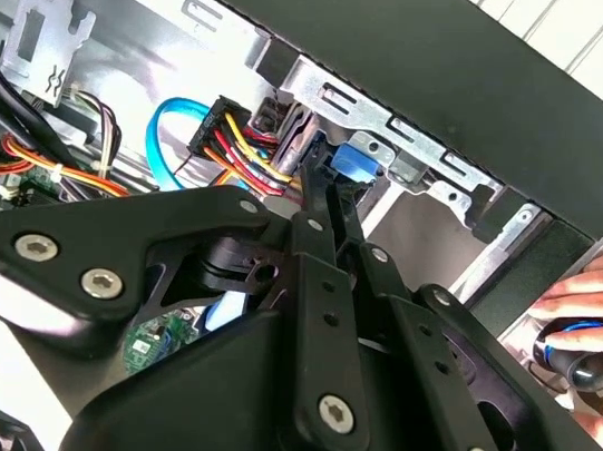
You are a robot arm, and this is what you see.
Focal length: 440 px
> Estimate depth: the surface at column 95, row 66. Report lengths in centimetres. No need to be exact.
29 centimetres, roughly.
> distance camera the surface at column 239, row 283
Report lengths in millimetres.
The depth is 111 millimetres.
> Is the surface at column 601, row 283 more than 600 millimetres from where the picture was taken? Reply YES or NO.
NO
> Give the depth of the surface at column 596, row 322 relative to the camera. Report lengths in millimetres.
Approximately 353 millimetres.
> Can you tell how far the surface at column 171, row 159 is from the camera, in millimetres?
About 321 millimetres.
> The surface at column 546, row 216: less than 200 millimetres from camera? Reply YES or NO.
YES
